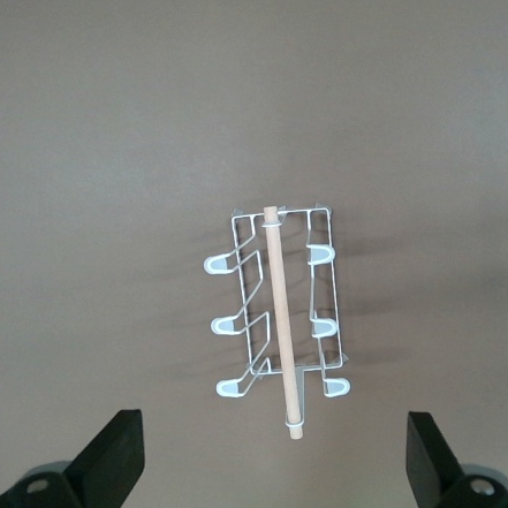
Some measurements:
Operator: How far back from the lens is the cup holder near (324, 328)? I need it in cm. Format: JSON
Robot: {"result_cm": 47.6}
Operator: Should you shift left or right to be lined up with the cup holder near (324, 328)? Format: JSON
Robot: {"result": "right"}
